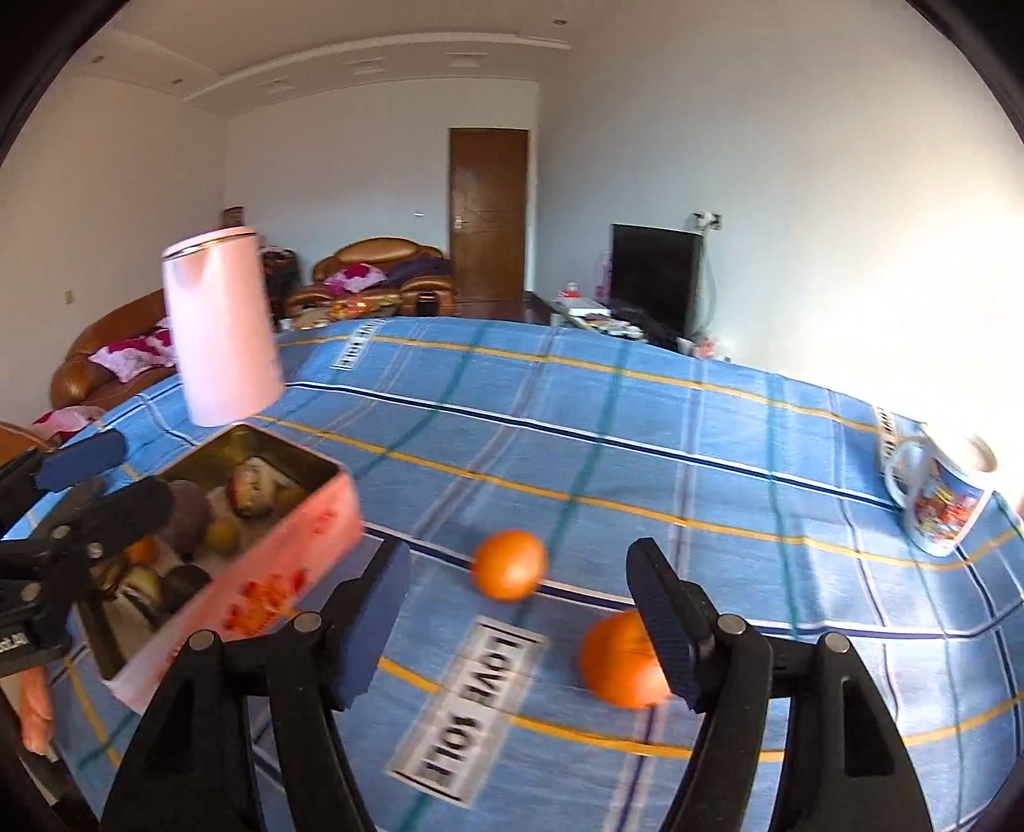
The distance from the dark television @ (656, 264) to the blue checked cloth @ (464, 429) is 157 centimeters.
The true width of the dimpled orange @ (510, 561) is 4 centimeters.
The dimpled orange @ (510, 561) has a depth from the camera of 19 centimeters.
The dimpled orange @ (510, 561) and the pink kettle @ (215, 290) sit about 39 centimeters from each other.
